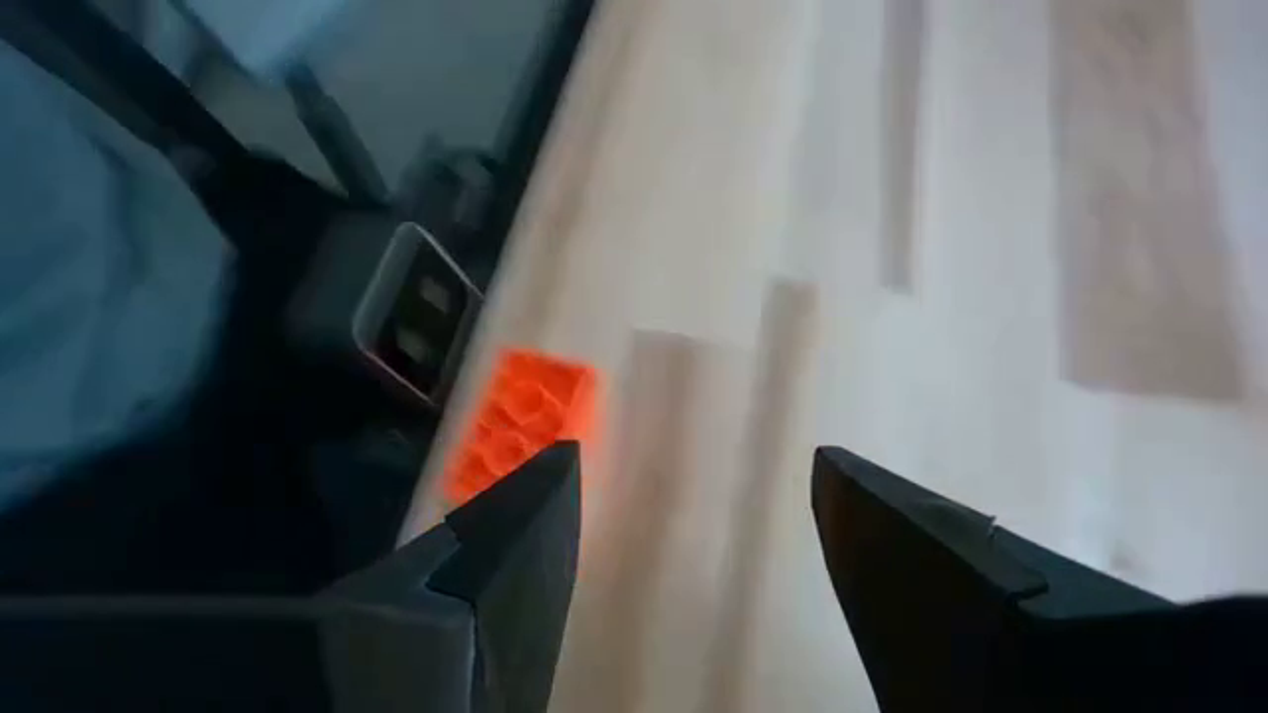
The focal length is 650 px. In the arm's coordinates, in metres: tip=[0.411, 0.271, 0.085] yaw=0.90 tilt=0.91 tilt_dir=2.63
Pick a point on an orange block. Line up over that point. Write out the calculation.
Orange block: pixel (535, 412)
Going straight down, the gripper lands at: (738, 575)
Offset right in the image ≈ -0.052 m
Offset up in the image ≈ 0.041 m
Image right, in the arm's axes = (cos(yaw), sin(yaw)) = (cos(0.90), sin(0.90)) = (0.622, 0.783)
Image up, in the arm's axes = (-sin(yaw), cos(yaw)) = (-0.783, 0.622)
Move = offset right × image right + offset up × image up = -0.052 × (0.622, 0.783) + 0.041 × (-0.783, 0.622) = (-0.064, -0.015) m
Goal = tip + move = (0.411, 0.271) + (-0.064, -0.015) = (0.347, 0.256) m
Distance to move = √((-0.064)² + (-0.015)²) = 0.066 m
Lined up to begin with (within 0.02 m)? 0.066 ≥ 0.02, so no
